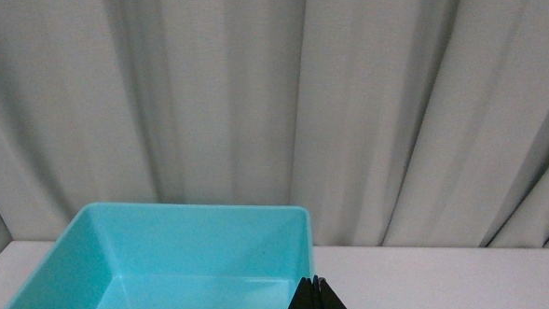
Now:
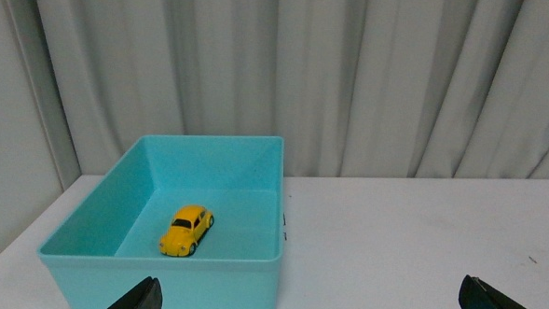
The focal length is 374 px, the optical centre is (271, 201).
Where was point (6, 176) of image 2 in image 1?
out of view
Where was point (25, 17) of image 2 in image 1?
out of view
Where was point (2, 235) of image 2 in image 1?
out of view
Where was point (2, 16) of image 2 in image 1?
out of view
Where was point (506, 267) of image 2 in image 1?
out of view
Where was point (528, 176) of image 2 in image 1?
out of view
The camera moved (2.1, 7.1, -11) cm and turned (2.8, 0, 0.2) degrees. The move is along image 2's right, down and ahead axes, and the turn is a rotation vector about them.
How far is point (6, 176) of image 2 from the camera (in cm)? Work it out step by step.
Same point in image 1: out of view, so can't triangulate
Depth: about 53.7 cm
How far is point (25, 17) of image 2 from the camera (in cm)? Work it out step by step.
Same point in image 1: out of view, so can't triangulate
Depth: about 54.3 cm
